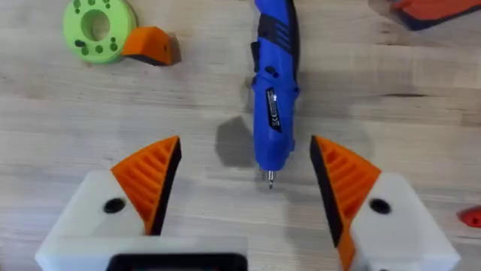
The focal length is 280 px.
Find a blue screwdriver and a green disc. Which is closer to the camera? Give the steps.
Blue screwdriver: pixel (274, 48), depth ~ 30.4 cm
Green disc: pixel (101, 51), depth ~ 34.1 cm
Comparison: 30.4 < 34.1
Closer: blue screwdriver
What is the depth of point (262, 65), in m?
0.309
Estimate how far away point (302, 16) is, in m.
0.334
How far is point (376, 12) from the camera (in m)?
0.327
